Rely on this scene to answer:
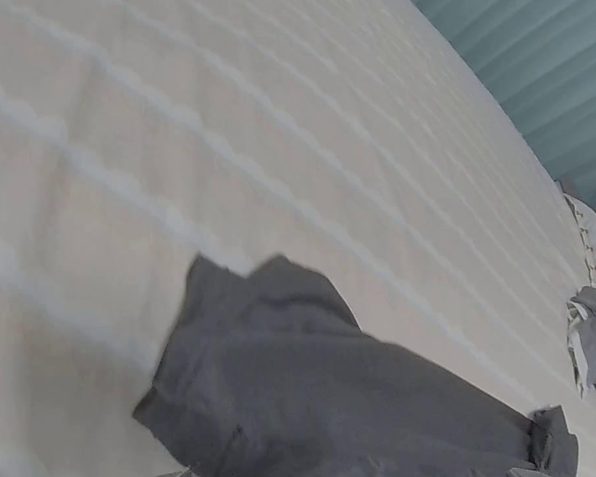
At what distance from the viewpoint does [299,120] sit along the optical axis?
0.33 m

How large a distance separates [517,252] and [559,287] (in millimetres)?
260

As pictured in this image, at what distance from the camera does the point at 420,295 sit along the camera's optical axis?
1.032 ft

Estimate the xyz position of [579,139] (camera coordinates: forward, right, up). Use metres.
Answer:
(1.329, 1.331, 0.555)

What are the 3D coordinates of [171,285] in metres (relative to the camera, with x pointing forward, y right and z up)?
(0.188, -0.072, -0.025)

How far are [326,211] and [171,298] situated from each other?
15.1 cm

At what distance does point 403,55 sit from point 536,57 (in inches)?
40.35

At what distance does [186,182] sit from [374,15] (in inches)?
25.65

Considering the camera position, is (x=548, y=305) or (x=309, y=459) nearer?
(x=309, y=459)

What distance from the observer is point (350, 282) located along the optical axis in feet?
0.88

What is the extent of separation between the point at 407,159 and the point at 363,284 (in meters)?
0.22

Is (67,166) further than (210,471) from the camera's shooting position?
Yes

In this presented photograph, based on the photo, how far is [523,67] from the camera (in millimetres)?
1220

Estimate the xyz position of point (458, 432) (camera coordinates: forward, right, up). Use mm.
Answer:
(245, 140, -167)

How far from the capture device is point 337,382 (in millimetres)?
206

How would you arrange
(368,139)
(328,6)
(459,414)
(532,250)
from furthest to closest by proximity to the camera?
1. (532,250)
2. (328,6)
3. (368,139)
4. (459,414)

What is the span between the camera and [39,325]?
14.1cm

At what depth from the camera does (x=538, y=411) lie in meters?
0.36

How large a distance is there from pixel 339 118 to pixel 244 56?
0.383ft

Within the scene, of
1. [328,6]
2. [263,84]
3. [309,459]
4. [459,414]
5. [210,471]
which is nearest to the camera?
[210,471]

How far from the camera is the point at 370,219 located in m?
0.32

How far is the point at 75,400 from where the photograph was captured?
0.443 ft

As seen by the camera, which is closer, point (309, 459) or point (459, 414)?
point (309, 459)
